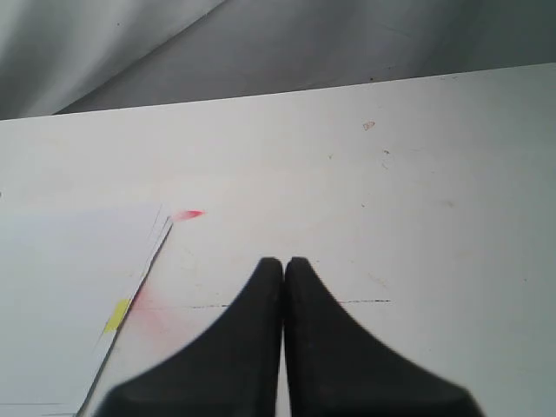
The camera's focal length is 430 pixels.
To grab the paper seen at (64, 295), do I steer left or right?
A. left
B. right
A
How far is the paper seen at (64, 295) from me, looking through this camera?
A. 36.8 cm
B. 59.0 cm
A
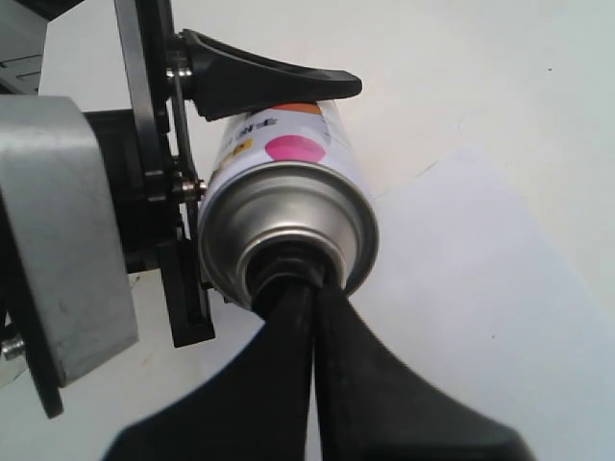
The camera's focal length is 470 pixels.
How far is the can seen at (289, 206) from me, looking through this camera?
A. 13.6 cm
B. 19.3 cm
A
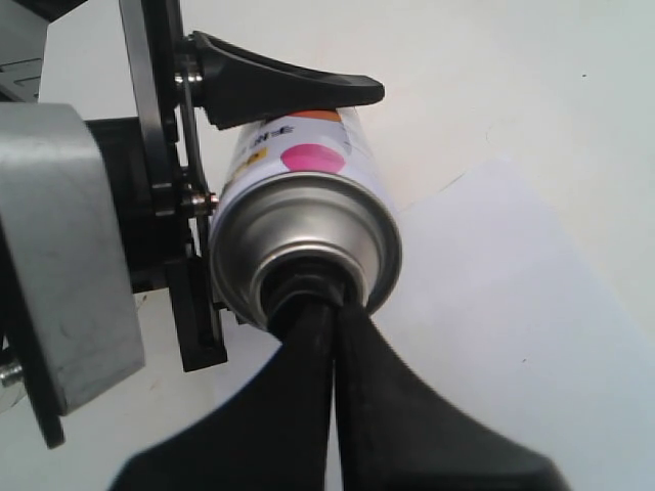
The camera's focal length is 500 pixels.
How far is the spray can seen at (306, 201) from me, looking through this camera?
A. 9.3 cm
B. 13.9 cm
B
